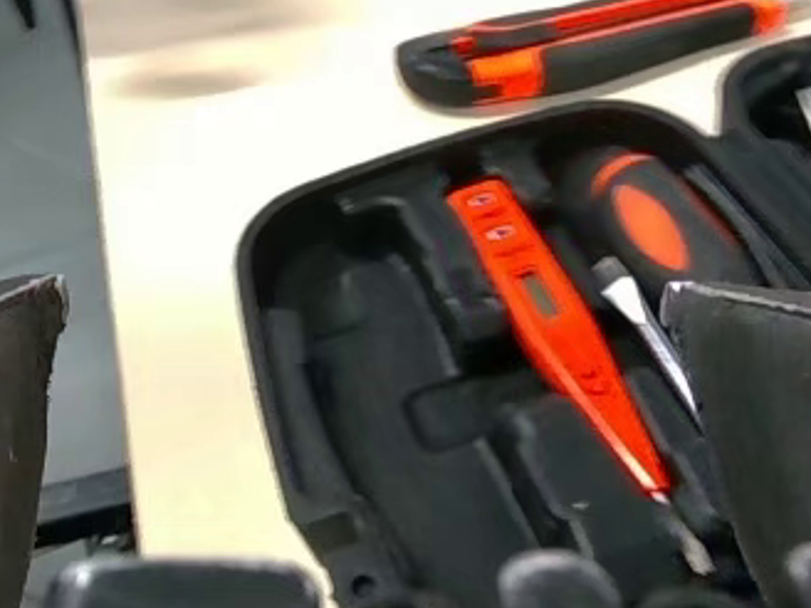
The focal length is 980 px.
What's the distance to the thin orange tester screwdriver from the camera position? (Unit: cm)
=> 25.0
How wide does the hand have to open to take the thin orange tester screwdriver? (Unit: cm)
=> 2.0
